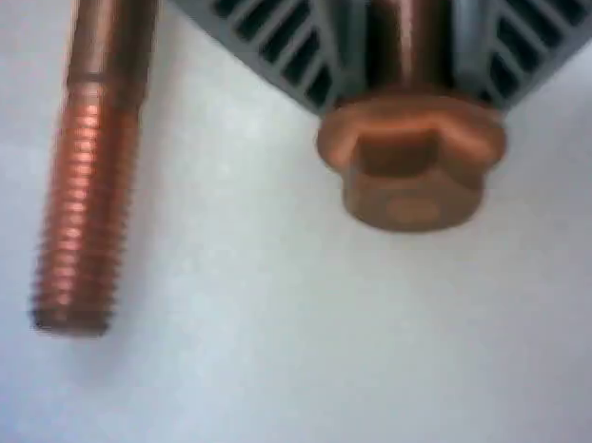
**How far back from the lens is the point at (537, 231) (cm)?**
12.1 cm

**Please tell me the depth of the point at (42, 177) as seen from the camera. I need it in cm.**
10.6 cm

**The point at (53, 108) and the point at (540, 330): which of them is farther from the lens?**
The point at (540, 330)

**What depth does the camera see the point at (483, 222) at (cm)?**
11.9 cm

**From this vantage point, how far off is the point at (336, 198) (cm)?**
11.3 cm

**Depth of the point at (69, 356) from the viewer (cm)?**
12.6 cm

